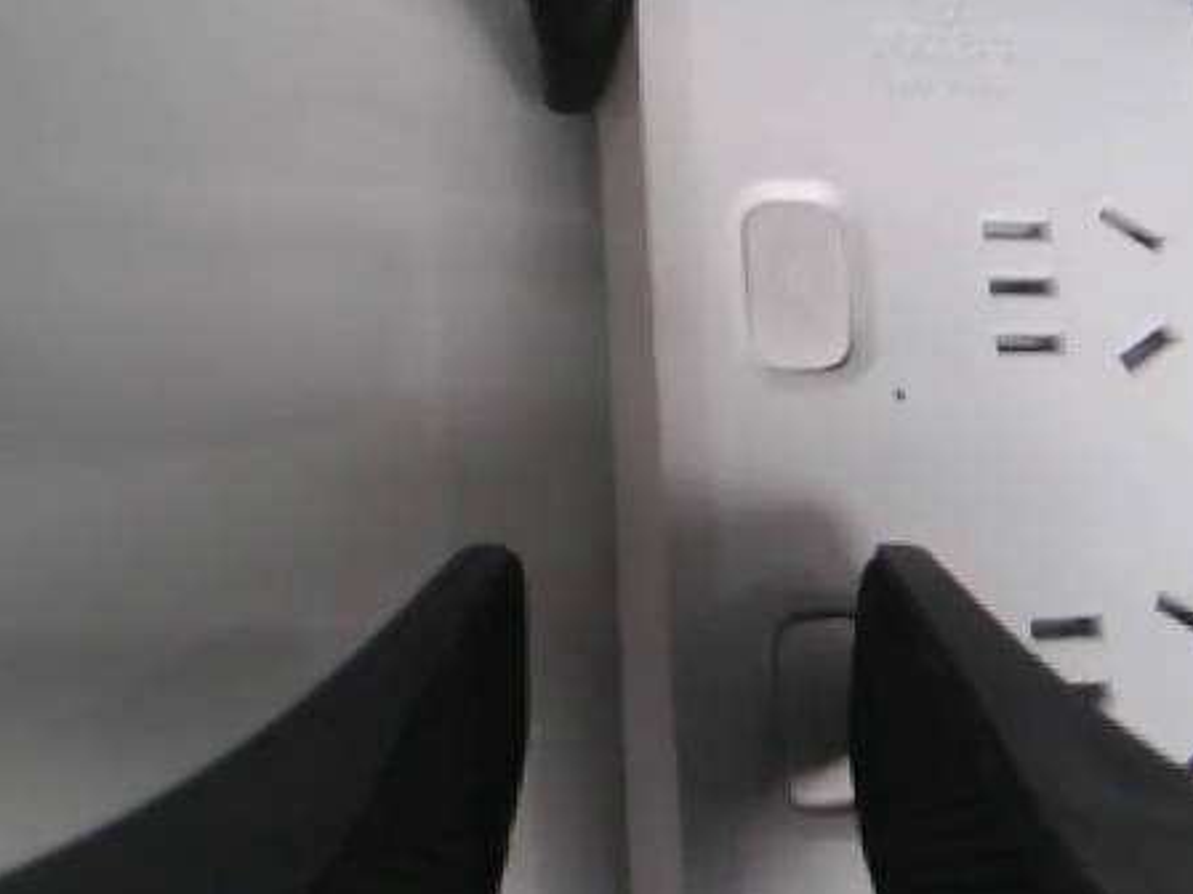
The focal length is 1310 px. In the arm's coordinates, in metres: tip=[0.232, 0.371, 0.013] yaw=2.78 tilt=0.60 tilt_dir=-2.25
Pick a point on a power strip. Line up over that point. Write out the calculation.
Power strip: at (922, 286)
Spot straight below the gripper: (683, 711)
Offset right in the picture ≈ 0.025 m
Offset up in the picture ≈ 0.044 m
Picture right, in the arm's axes = (cos(yaw), sin(yaw)) = (cos(2.78), sin(2.78)) = (-0.935, 0.354)
Picture up, in the arm's axes = (-sin(yaw), cos(yaw)) = (-0.354, -0.935)
Move = offset right × picture right + offset up × picture up = 0.025 × (-0.935, 0.354) + 0.044 × (-0.354, -0.935) = (-0.039, -0.032) m
Goal = tip + move = (0.232, 0.371) + (-0.039, -0.032) = (0.193, 0.339) m
Length of the move = √((-0.039)² + (-0.032)²) = 0.050 m
Lined up before the move (within 0.02 m)? 0.050 ≥ 0.02, so no
